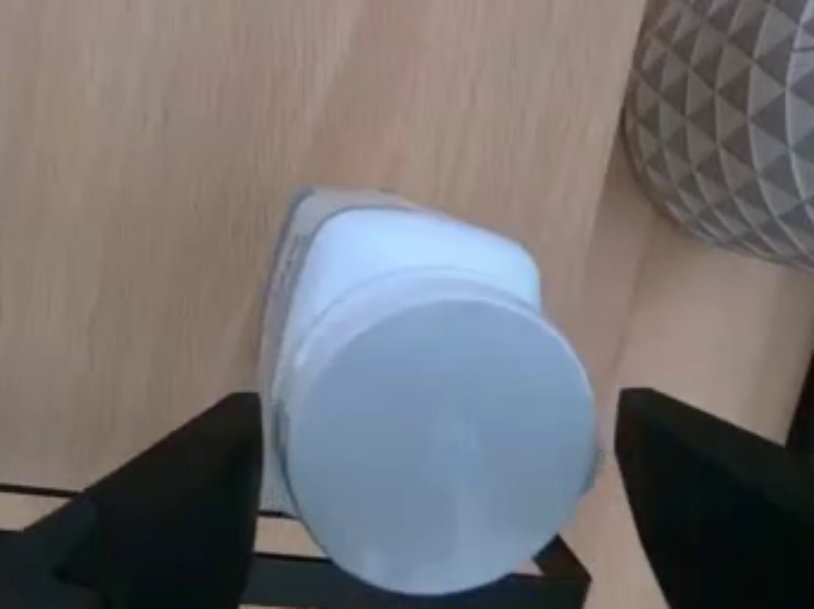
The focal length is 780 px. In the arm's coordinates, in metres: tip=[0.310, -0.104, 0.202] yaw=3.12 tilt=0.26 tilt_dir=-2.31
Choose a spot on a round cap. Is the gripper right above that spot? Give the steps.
Round cap: pixel (439, 410)
Going straight down, the gripper lands at: (440, 438)
Error right in the picture ≈ -0.004 m
Error up in the picture ≈ 0.009 m
Picture right, in the arm's axes = (cos(yaw), sin(yaw)) = (cos(3.12), sin(3.12)) = (-1.000, 0.022)
Picture up, in the arm's axes = (-sin(yaw), cos(yaw)) = (-0.022, -1.000)
Move = error right × picture right + error up × picture up = -0.004 × (-1.000, 0.022) + 0.009 × (-0.022, -1.000) = (0.004, -0.009) m
Goal = tip + move = (0.310, -0.104) + (0.004, -0.009) = (0.314, -0.113) m
Length of the move = √(0.004² + (-0.009)²) = 0.010 m
Lined up (within 0.02 m)? 0.010 < 0.02, so yes
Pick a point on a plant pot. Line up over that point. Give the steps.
Plant pot: pixel (743, 77)
Going straight down, the gripper lands at: (440, 438)
Error right in the picture ≈ 0.133 m
Error up in the picture ≈ 0.068 m
Picture right, in the arm's axes = (cos(yaw), sin(yaw)) = (cos(3.12), sin(3.12)) = (-1.000, 0.022)
Picture up, in the arm's axes = (-sin(yaw), cos(yaw)) = (-0.022, -1.000)
Move = error right × picture right + error up × picture up = 0.133 × (-1.000, 0.022) + 0.068 × (-0.022, -1.000) = (-0.134, -0.065) m
Goal = tip + move = (0.310, -0.104) + (-0.134, -0.065) = (0.176, -0.169) m
Length of the move = √((-0.134)² + (-0.065)²) = 0.149 m
Already lined up (within 0.02 m)? 0.149 ≥ 0.02, so no
